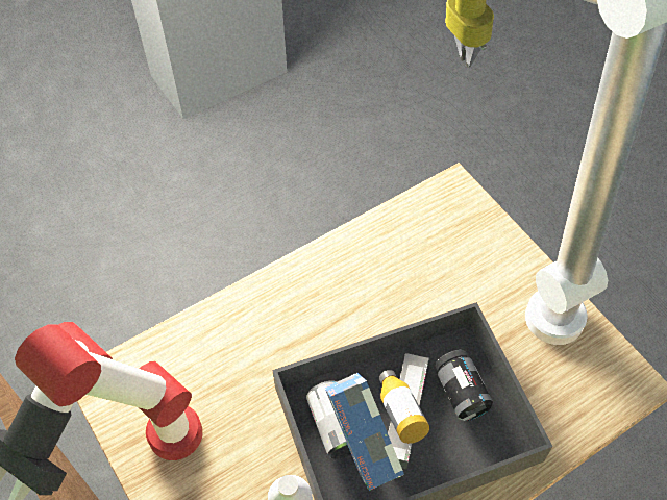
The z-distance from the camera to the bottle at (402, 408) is 4.6 feet.
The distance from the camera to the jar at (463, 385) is 4.8 feet.
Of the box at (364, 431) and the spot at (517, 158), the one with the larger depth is the spot at (517, 158).
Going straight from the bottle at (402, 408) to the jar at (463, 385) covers 0.4 feet.
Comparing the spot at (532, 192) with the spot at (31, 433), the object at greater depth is the spot at (532, 192).
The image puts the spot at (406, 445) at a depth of 4.7 feet.
